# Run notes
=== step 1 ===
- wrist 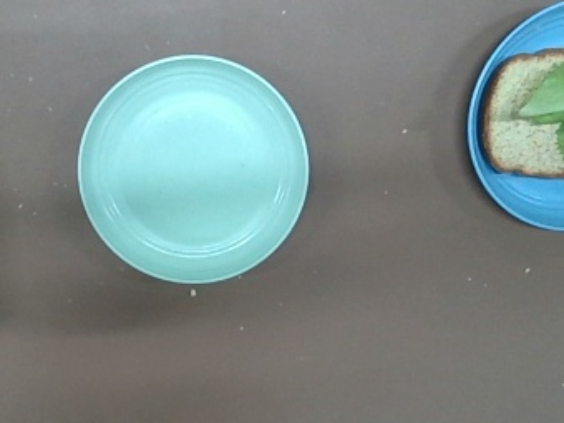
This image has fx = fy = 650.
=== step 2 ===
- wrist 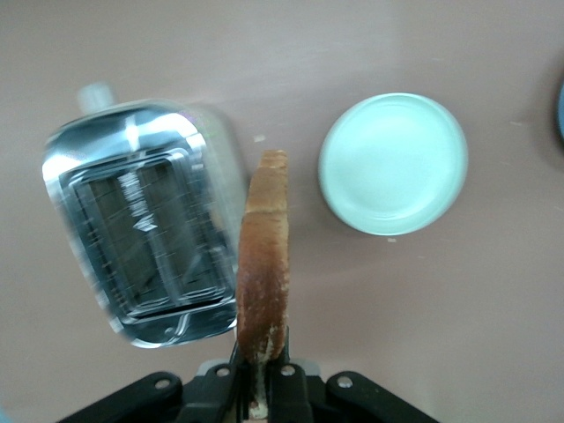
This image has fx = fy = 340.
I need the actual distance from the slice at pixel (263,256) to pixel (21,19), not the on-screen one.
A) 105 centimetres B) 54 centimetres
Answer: B
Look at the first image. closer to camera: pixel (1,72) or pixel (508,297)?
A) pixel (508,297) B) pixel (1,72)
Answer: B
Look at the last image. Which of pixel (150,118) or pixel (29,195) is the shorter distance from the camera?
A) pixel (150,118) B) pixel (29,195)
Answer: A
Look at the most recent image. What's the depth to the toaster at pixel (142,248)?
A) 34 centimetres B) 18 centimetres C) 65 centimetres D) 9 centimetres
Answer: A
